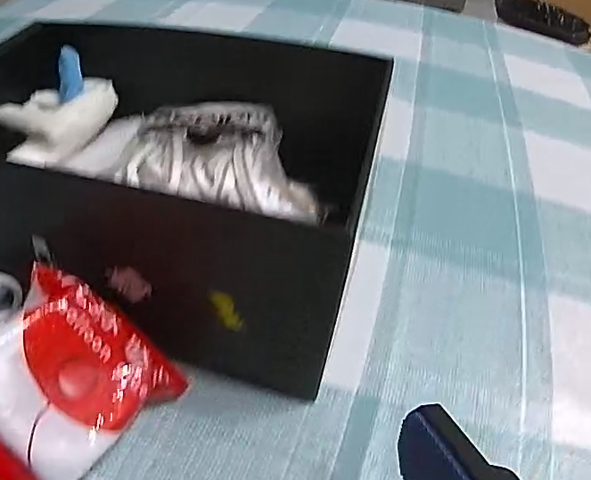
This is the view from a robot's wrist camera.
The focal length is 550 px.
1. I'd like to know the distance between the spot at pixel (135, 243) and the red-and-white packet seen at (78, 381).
4.2 cm.
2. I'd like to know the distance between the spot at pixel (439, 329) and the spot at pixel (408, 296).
1.9 cm.
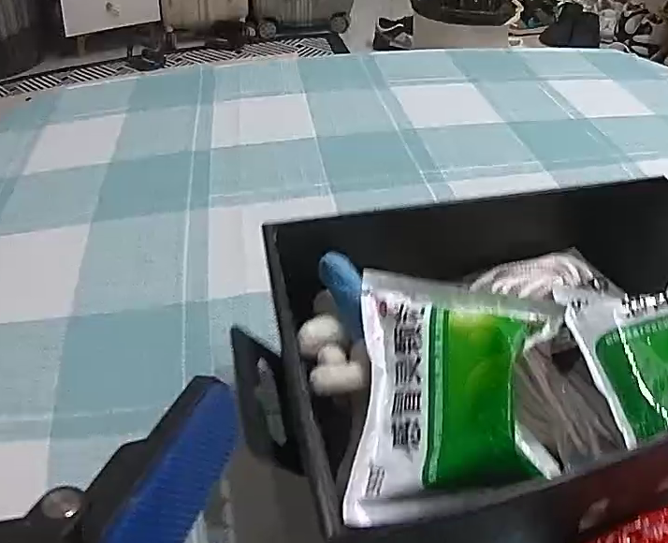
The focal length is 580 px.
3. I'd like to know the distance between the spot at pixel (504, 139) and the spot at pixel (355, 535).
33.8 cm.
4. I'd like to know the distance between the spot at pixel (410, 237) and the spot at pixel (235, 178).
17.9 cm.
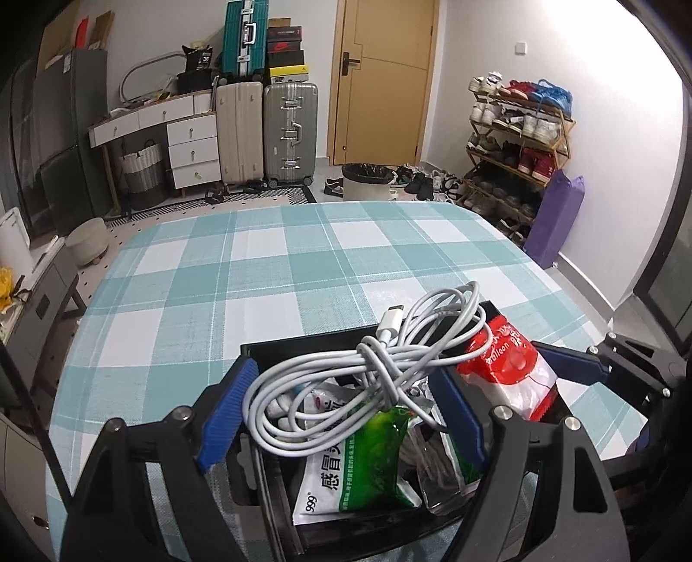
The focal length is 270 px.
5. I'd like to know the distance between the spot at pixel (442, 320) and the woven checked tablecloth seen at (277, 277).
20.7 cm.
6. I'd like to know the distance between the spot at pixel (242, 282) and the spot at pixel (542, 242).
141.3 cm.
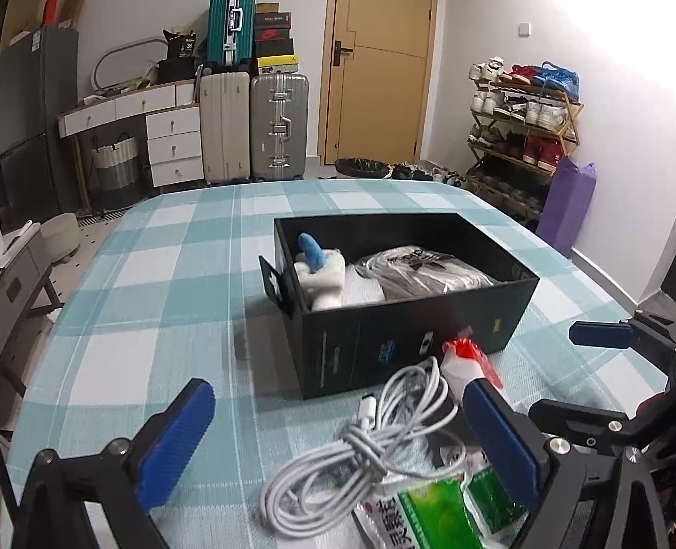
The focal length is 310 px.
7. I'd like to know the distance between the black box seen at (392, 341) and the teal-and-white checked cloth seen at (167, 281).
23.5 cm.
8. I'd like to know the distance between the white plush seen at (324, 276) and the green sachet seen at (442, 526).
17.6 cm.
